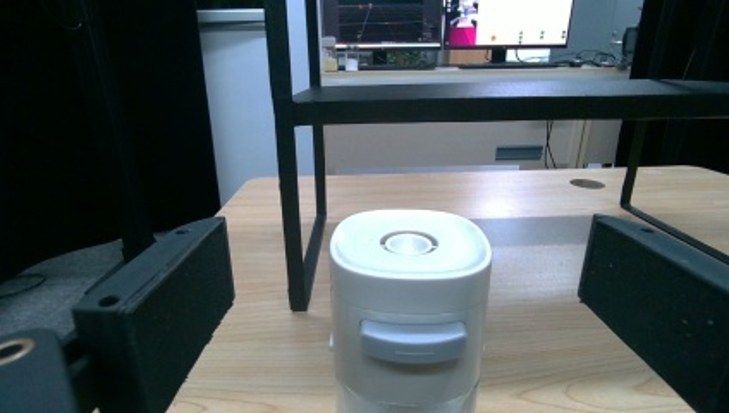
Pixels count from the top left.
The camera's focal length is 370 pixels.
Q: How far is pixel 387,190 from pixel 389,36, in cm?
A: around 155.8 centimeters
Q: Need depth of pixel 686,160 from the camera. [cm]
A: around 135.5 centimeters
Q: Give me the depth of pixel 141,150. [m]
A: around 1.402 meters
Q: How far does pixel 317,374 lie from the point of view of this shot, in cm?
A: around 22.5 centimeters
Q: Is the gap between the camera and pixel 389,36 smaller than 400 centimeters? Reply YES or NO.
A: YES
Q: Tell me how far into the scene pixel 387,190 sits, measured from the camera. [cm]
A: around 54.0 centimeters
